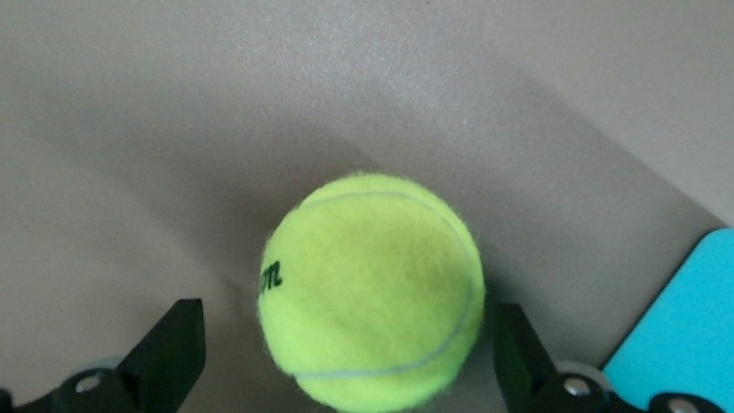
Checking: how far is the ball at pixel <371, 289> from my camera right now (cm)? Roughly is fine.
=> Its depth is about 13 centimeters.
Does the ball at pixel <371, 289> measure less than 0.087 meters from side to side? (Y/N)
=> Y
